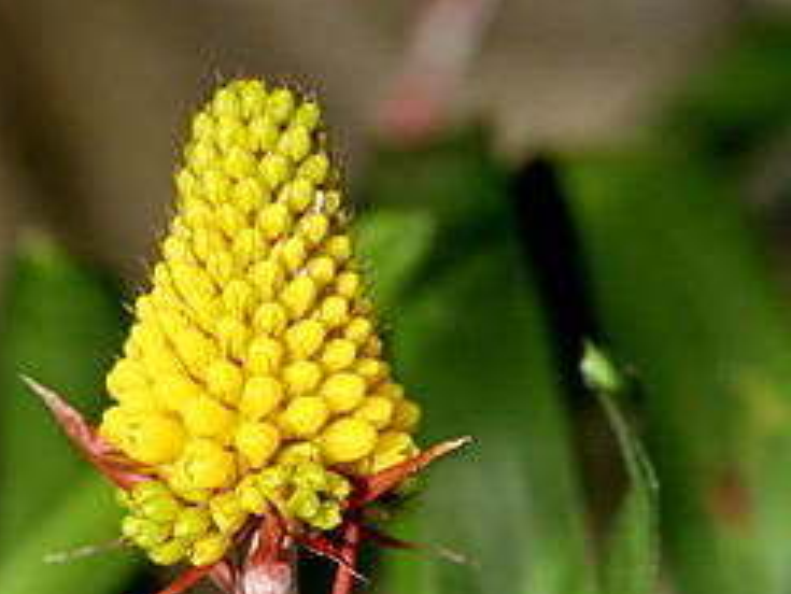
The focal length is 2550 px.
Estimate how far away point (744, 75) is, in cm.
64.4
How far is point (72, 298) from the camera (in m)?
0.550
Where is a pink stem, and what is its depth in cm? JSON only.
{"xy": [450, 27], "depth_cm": 72.0}
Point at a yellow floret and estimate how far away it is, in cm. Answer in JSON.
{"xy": [250, 340], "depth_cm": 37.2}
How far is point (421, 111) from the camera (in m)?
0.696
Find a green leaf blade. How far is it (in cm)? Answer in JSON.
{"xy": [489, 514], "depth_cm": 50.2}
